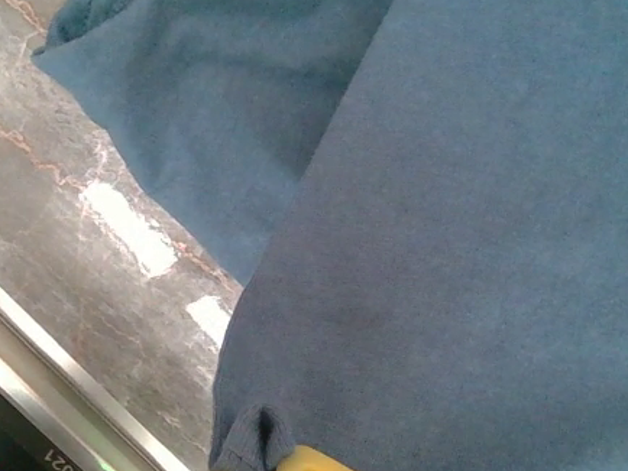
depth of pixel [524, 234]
approximately 0.155 m
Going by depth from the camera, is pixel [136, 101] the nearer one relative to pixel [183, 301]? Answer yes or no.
yes
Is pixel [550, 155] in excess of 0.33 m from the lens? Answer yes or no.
no
